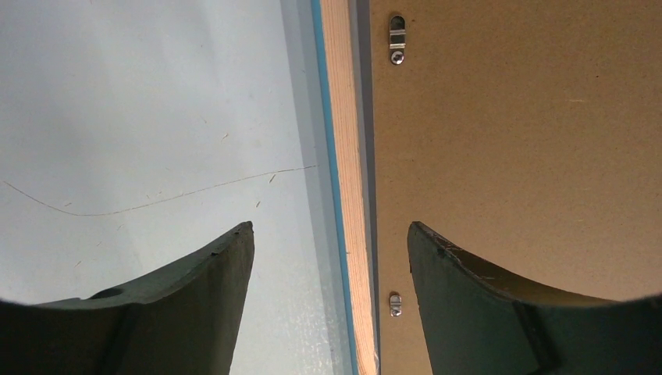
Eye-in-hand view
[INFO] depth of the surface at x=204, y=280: 9.1 centimeters.
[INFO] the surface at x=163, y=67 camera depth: 17.4 centimeters.
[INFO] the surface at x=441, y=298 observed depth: 10.3 centimeters.
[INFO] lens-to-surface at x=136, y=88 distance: 17.5 centimeters.
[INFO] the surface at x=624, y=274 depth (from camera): 23.8 centimeters.
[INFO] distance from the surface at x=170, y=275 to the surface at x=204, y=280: 0.9 centimeters.
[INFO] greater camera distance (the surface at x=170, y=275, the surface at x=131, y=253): The surface at x=131, y=253.
